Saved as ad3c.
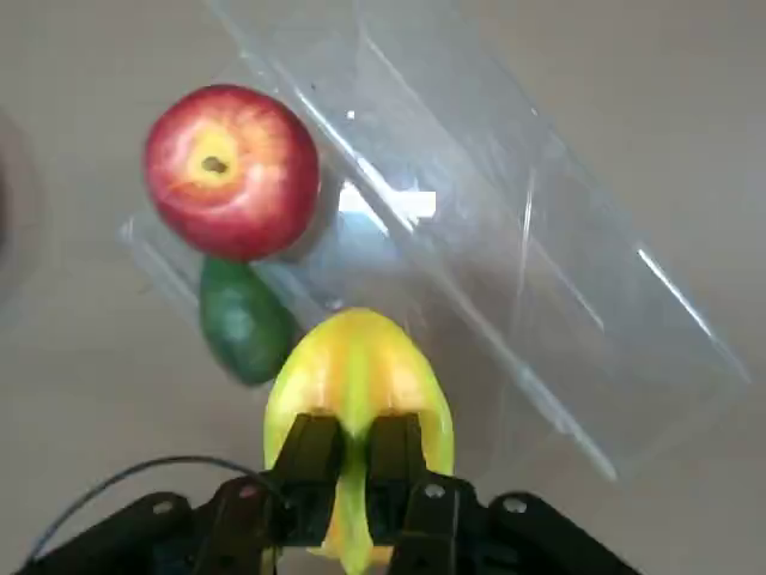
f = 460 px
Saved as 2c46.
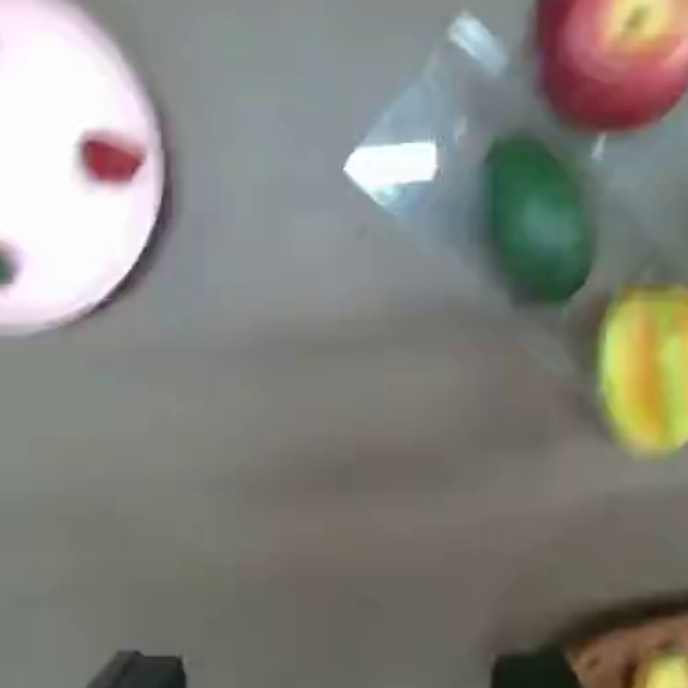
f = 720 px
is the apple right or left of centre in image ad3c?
left
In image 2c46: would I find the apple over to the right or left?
right
